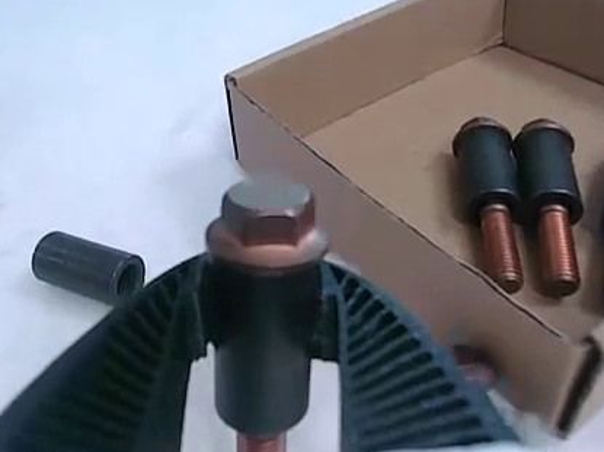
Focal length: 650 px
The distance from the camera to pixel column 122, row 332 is 4.1 inches.
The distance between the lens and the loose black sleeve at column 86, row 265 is 8.4 inches.
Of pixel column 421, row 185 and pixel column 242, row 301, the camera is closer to pixel column 242, row 301.
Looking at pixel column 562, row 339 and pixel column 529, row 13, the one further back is pixel column 529, row 13.
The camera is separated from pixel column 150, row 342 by 4.0 inches.
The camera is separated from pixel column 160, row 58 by 14.2 inches.
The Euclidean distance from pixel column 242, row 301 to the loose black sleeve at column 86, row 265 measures 4.7 inches.
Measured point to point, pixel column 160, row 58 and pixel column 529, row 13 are 7.6 inches apart.
